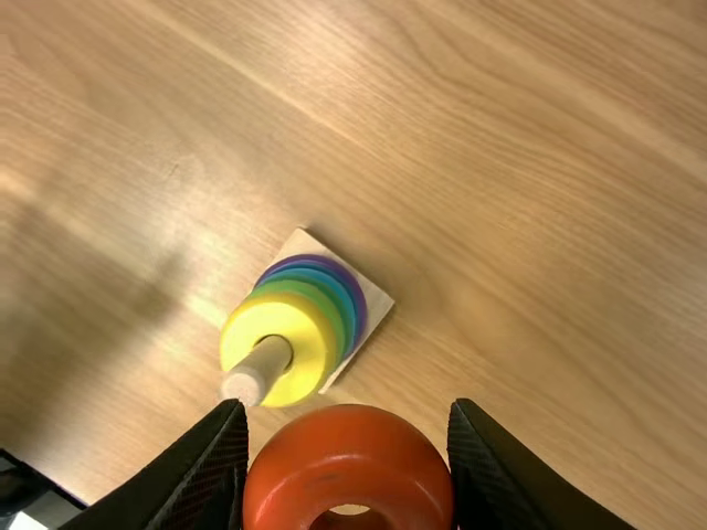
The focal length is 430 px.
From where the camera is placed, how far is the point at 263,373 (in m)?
0.14

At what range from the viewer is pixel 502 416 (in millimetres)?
312

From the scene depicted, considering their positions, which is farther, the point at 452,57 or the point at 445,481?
the point at 452,57

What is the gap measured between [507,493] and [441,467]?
0.84 inches

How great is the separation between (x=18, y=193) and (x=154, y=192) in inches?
4.15

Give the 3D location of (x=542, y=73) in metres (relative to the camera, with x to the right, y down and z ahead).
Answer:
(0.137, -0.136, 0.297)

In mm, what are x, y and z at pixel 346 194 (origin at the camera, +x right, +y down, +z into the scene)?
(0, -52, 308)

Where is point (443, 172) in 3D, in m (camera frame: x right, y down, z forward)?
(0.069, -0.067, 0.304)

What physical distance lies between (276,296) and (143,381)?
7.92 inches

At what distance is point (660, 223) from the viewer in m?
0.30

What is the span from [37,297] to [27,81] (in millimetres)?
161

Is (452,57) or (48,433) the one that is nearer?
(452,57)

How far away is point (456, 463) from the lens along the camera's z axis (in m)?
0.09

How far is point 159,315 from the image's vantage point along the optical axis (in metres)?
0.32

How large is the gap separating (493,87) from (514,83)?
0.59 inches

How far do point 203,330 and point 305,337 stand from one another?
170mm

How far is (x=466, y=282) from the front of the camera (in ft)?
1.01

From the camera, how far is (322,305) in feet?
0.62

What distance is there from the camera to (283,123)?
0.31 m

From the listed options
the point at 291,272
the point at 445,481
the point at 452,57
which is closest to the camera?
the point at 445,481

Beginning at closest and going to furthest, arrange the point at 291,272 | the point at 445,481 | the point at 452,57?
1. the point at 445,481
2. the point at 291,272
3. the point at 452,57

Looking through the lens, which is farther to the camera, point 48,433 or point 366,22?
point 48,433

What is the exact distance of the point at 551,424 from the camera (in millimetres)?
311
